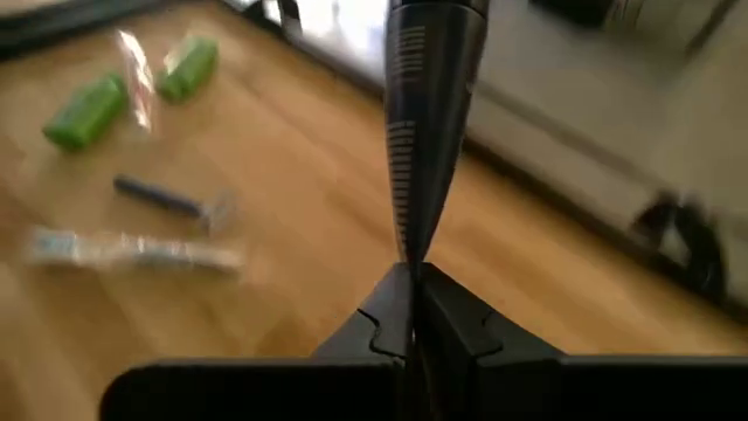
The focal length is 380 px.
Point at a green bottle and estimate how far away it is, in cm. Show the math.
Position in the image: (78, 123)
Edge pixels: (72, 97), (105, 127)
Size in pixels = sqrt((105 - 72)**2 + (127 - 97)**2) = 45 px
Physical size ~ 4.3 cm
Depth = focal length * physical size / size in pixels = 380 * 4.3 / 45 = 36.3 cm
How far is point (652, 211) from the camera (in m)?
0.373
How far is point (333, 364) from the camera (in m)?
0.034
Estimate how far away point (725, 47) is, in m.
2.475
